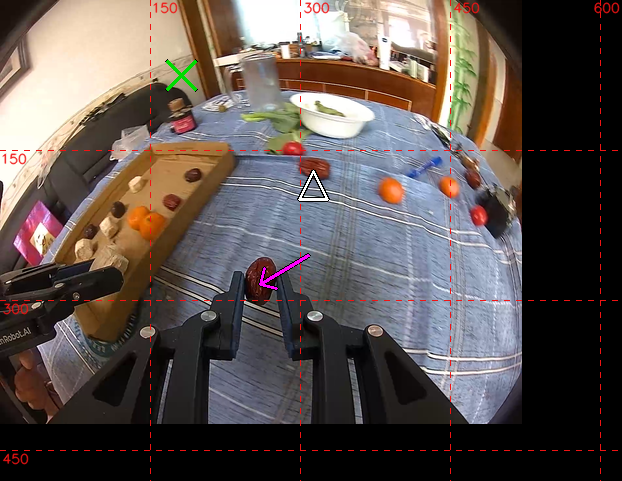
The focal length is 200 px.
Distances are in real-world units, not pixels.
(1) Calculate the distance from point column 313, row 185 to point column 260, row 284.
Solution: 172 millimeters
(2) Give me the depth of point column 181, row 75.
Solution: 1177 millimeters
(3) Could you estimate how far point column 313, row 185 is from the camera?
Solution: 246 millimeters
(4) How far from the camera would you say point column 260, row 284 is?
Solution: 115 millimeters
